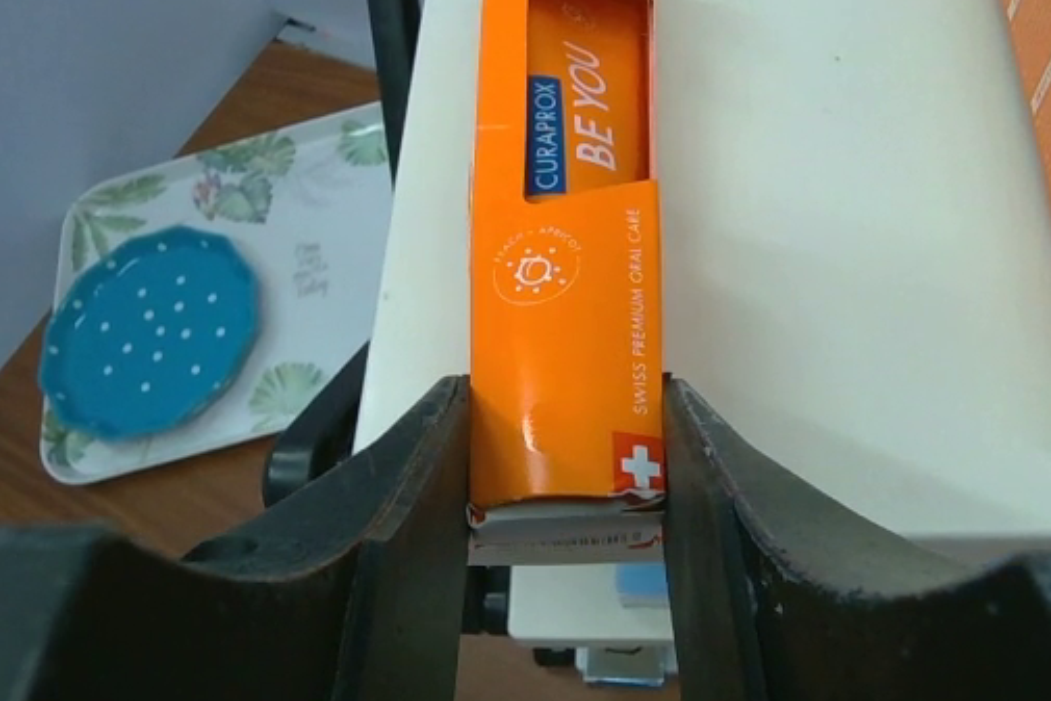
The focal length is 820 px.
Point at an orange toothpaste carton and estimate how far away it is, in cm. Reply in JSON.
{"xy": [565, 200], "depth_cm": 15.7}
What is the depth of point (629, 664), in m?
0.480
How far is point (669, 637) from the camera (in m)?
0.334
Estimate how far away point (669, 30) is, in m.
0.220
